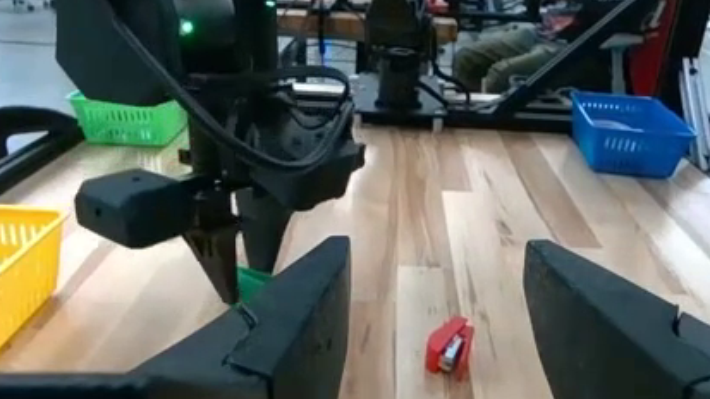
How far is it from point (306, 284) over to point (439, 160)?
(A) 27.0 cm (B) 39.3 cm (C) 57.0 cm
-> C
Quick one: how much further out is point (372, 12) than point (136, 281)?
(A) 56.5 cm (B) 37.3 cm (C) 24.5 cm
-> C
Point (609, 145) closer than point (306, 284)?
(A) Yes (B) No
-> B
How far is point (9, 308) from where the picture was taken?
(A) 18.1 cm (B) 9.6 cm (C) 34.2 cm (D) 64.6 cm
-> C
Estimate depth: point (650, 319).
(A) 32.6 cm (B) 15.2 cm (C) 7.1 cm (D) 70.0 cm
-> C
